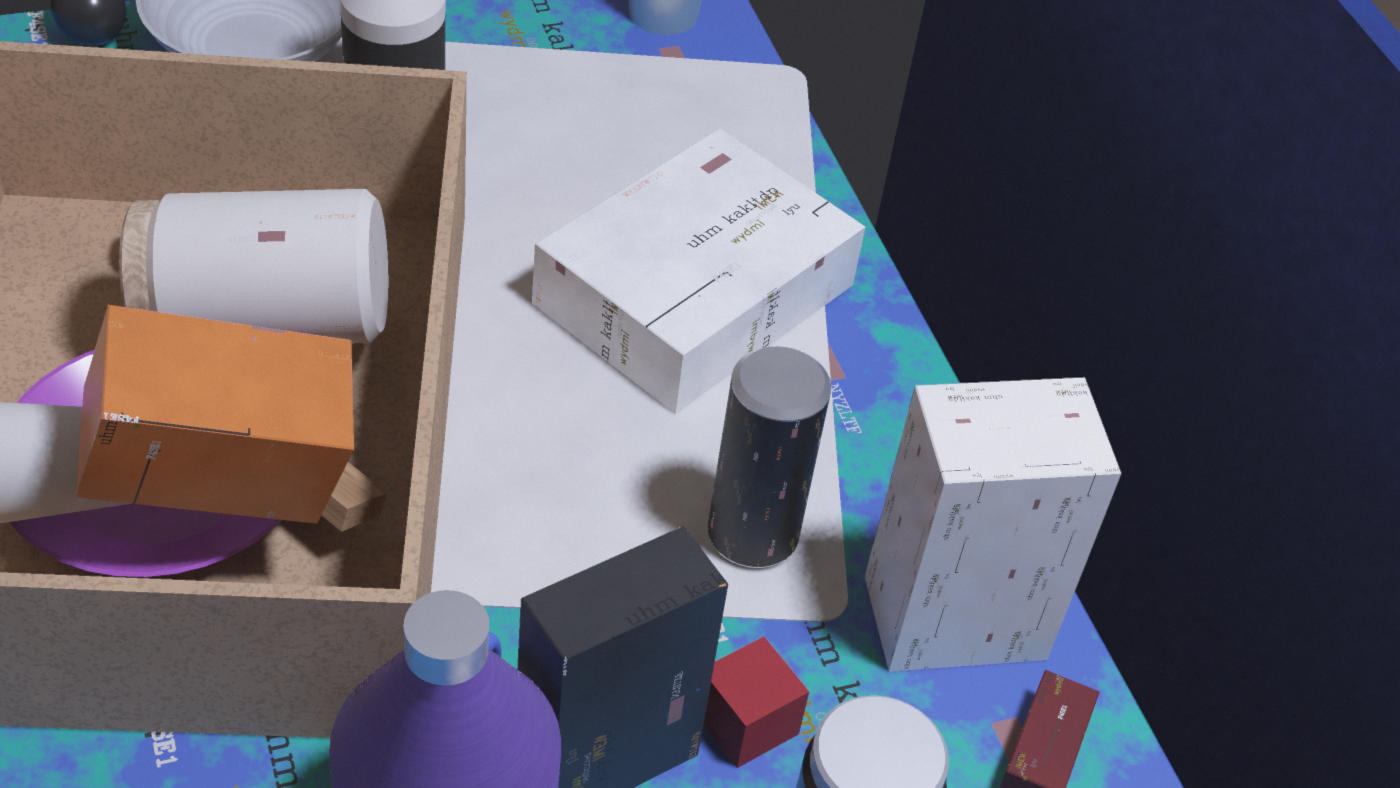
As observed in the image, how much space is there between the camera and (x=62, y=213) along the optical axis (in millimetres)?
1249

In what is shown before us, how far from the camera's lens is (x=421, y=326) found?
1213 mm

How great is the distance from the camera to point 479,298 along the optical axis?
123.9 centimetres

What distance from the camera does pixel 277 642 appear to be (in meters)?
0.951

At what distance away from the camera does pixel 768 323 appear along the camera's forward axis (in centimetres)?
121.4

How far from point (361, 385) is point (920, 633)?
1.207 feet

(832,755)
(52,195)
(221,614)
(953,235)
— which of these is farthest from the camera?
(953,235)

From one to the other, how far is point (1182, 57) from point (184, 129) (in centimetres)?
64.8

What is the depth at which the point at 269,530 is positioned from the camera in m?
1.066

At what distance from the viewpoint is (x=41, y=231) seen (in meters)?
1.237

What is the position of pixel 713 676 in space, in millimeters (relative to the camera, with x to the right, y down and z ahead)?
(7, 146, 1016)

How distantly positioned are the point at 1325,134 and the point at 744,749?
51.0 cm

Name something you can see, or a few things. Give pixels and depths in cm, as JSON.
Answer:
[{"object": "cube", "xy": [754, 702], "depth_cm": 100.8}, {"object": "box", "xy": [627, 659], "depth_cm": 91.5}]

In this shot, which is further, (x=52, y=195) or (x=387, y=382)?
(x=52, y=195)

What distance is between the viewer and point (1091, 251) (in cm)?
146.9

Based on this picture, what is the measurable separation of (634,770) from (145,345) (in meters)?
0.322

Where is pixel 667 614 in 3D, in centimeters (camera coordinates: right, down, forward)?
(-1.5, 10.2, 90.7)

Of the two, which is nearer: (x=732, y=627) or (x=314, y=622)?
(x=314, y=622)
